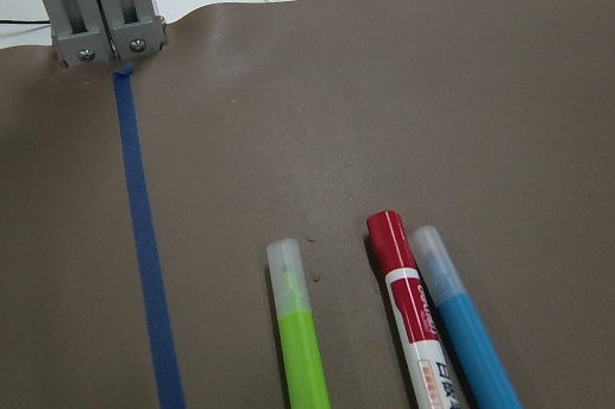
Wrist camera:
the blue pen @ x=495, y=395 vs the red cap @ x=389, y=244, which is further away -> the red cap
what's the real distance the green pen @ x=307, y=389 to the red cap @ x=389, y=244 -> 7.5 centimetres
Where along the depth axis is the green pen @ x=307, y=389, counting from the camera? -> 21.9 centimetres
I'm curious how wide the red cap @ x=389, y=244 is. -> 1.5 centimetres
